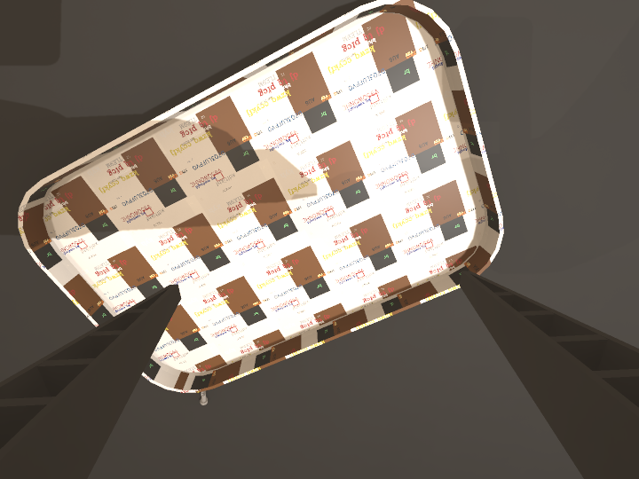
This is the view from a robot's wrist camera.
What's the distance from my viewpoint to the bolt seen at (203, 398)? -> 0.286 meters
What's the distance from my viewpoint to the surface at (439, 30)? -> 0.176 meters
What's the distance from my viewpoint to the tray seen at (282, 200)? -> 0.223 meters
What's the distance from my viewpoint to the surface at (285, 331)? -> 0.265 meters
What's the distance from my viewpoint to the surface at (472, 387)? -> 0.303 meters
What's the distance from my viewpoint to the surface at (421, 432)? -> 0.324 meters
